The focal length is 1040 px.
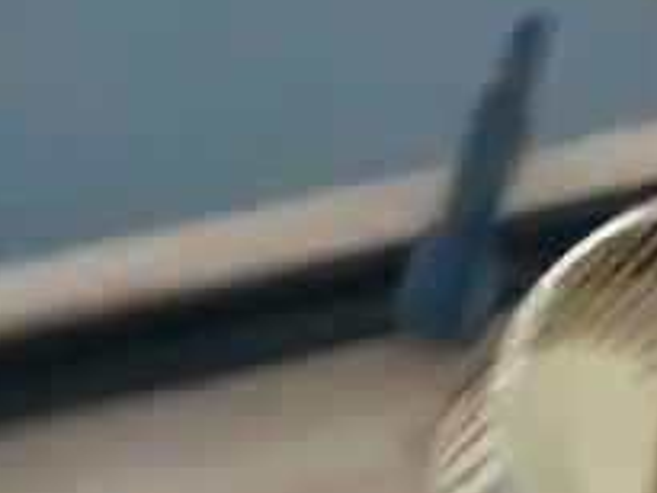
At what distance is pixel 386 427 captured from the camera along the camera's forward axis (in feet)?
0.903

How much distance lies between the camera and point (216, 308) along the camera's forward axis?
0.277 metres

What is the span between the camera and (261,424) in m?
0.276

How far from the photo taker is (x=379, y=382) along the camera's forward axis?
0.279m

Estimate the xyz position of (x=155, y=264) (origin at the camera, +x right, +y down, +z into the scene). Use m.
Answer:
(-0.046, 0.005, 0.286)

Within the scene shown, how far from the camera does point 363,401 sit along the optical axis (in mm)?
277

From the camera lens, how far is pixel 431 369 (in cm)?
28.0

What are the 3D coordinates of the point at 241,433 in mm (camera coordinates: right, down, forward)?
(-22, 50, 275)

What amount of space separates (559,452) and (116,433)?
0.117 meters

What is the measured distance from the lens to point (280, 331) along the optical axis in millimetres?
274

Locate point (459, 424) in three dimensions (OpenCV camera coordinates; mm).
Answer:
(36, 48, 274)

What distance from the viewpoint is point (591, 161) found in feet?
0.972

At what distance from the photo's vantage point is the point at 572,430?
0.269 m
